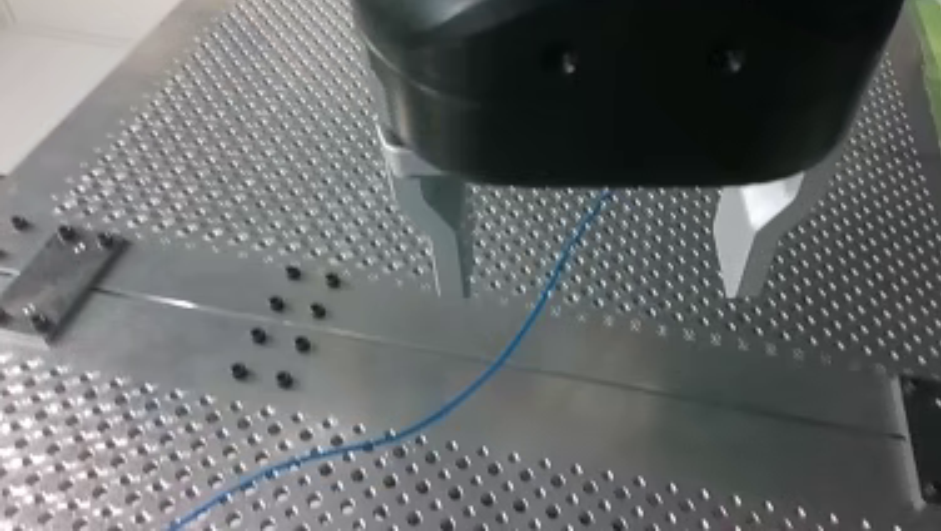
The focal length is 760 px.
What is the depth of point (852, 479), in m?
0.49
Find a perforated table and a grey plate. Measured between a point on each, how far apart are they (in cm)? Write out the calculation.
Perforated table: at (251, 144), depth ≈ 66.2 cm
Grey plate: at (63, 274), depth ≈ 54.1 cm
Offset in the image plane ≈ 14.0 cm
Depth offset = 66.2 - 54.1 = 12.1 cm
Total distance = sqrt(offset in the image plane^2 + depth offset^2) = sqrt(14.0^2 + 12.1^2) = 18.5 cm
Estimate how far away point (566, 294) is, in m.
0.58
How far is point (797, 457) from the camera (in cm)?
49.9
